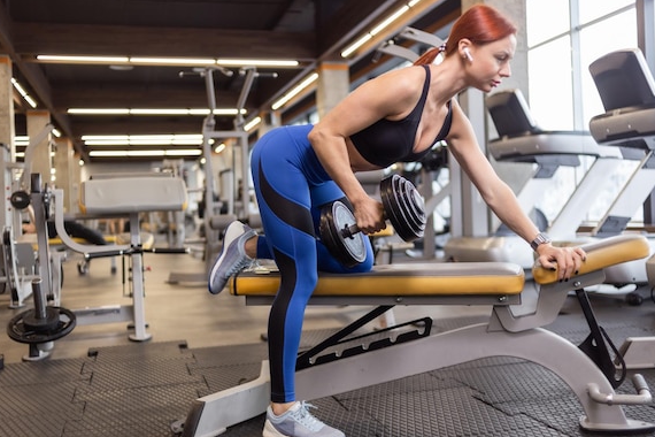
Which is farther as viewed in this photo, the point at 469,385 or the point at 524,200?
the point at 524,200

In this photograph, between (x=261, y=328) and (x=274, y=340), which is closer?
(x=274, y=340)

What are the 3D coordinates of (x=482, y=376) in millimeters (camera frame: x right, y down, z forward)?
(597, 610, 2490)

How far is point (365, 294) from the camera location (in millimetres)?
1831

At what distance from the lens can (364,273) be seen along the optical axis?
186 cm

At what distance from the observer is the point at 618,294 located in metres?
4.50

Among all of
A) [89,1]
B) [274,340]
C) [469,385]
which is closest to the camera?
[274,340]

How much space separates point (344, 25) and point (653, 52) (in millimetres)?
4582

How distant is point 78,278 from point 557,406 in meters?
6.25

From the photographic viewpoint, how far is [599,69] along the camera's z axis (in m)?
3.95

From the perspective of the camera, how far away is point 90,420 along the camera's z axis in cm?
210

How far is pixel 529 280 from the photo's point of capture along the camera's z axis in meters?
4.87

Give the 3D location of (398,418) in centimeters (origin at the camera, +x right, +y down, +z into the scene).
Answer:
(22, 62, 202)

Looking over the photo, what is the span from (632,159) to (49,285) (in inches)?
162

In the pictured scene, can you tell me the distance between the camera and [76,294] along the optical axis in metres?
5.65

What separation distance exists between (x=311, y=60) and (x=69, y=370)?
8.68 metres

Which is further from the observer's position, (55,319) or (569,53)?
(569,53)

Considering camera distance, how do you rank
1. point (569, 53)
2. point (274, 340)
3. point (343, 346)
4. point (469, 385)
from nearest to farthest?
1. point (274, 340)
2. point (469, 385)
3. point (343, 346)
4. point (569, 53)

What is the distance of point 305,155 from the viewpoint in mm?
1861

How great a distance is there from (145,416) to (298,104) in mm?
15407

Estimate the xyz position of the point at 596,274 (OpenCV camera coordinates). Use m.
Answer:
(0.74, 0.15, 1.78)

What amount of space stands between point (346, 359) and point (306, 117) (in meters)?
16.2

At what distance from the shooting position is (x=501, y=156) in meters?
5.01
